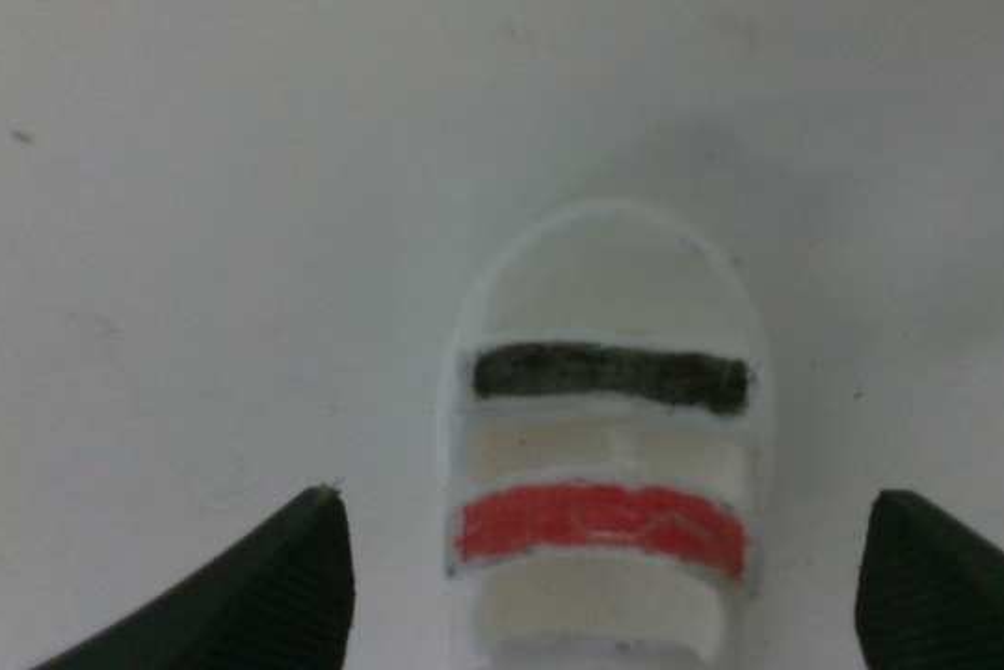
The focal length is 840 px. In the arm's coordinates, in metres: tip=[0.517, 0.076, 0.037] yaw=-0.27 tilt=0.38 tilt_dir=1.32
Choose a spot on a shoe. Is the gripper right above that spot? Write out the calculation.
Shoe: pixel (603, 447)
Spot straight below the gripper: (595, 562)
Offset right in the image ≈ 0.001 m
Offset up in the image ≈ 0.016 m
Image right, in the arm's axes = (cos(yaw), sin(yaw)) = (cos(-0.27), sin(-0.27)) = (0.964, -0.267)
Image up, in the arm's axes = (-sin(yaw), cos(yaw)) = (0.267, 0.964)
Move = offset right * image right + offset up * image up = 0.001 * (0.964, -0.267) + 0.016 * (0.267, 0.964) = (0.005, 0.015) m
Target = tip + move = (0.517, 0.076) + (0.005, 0.015) = (0.522, 0.091) m
Distance to move = sqrt(0.005^2 + 0.015^2) = 0.016 m
Lined up (within 0.02 m)? 0.016 < 0.02, so yes
